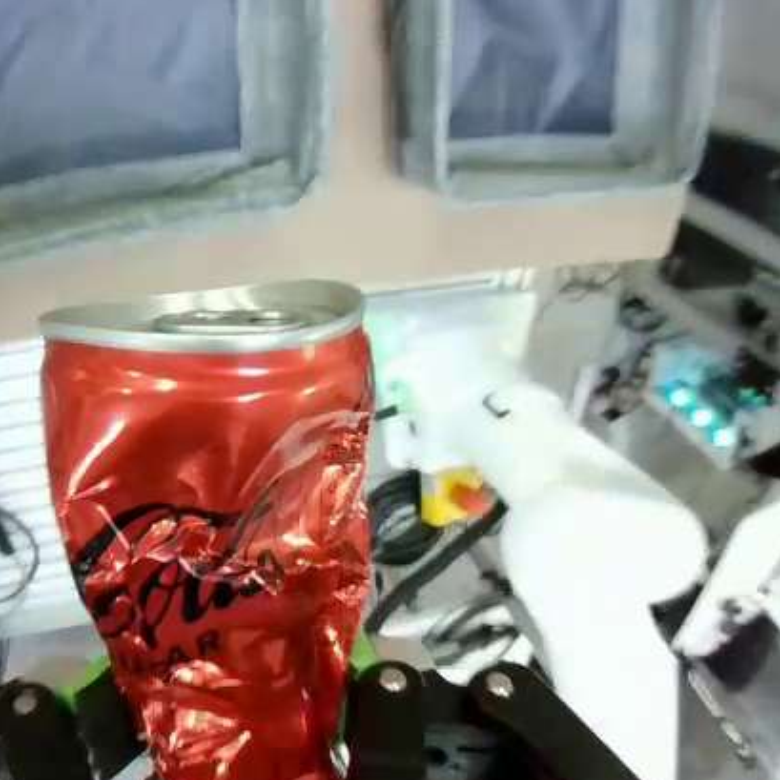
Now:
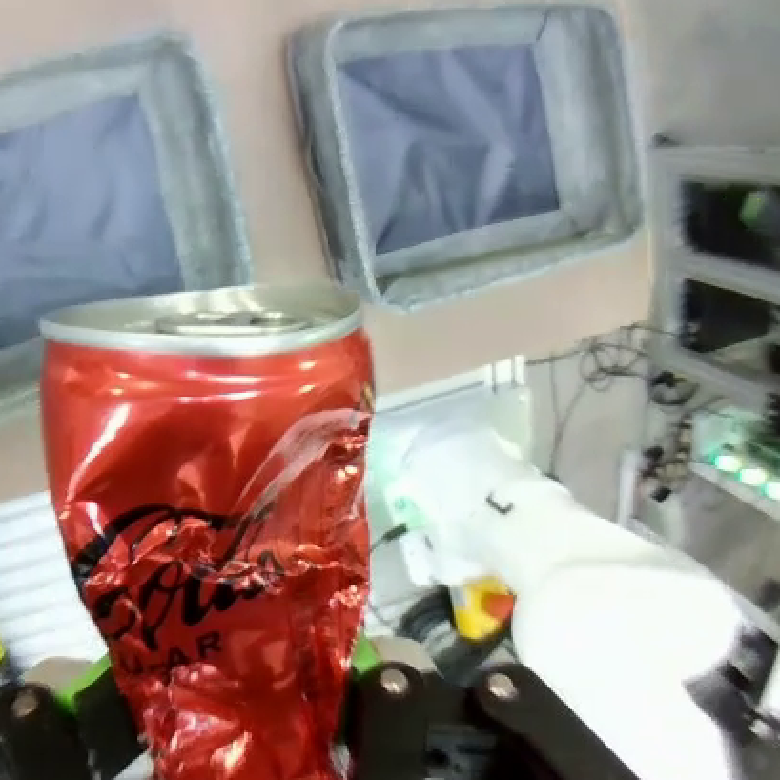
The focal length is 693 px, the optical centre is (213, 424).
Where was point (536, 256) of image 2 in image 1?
[588, 178]
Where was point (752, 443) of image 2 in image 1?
[707, 385]
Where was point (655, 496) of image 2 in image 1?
[605, 415]
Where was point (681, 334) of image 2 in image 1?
[663, 267]
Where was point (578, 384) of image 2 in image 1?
[553, 291]
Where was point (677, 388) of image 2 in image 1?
[646, 316]
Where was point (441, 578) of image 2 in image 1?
[418, 464]
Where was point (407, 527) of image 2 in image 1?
[396, 409]
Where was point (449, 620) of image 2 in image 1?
[414, 504]
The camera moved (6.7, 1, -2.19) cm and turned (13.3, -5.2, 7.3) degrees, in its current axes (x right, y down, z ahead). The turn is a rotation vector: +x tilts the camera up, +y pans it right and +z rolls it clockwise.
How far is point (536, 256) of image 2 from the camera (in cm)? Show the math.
Same point in image 1: (588, 178)
Lens distortion: too large to triangulate
Depth by eye ~ 53.1 cm
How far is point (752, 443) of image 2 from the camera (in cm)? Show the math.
Same point in image 1: (707, 385)
Lens distortion: too large to triangulate
Depth by eye ~ 177.9 cm
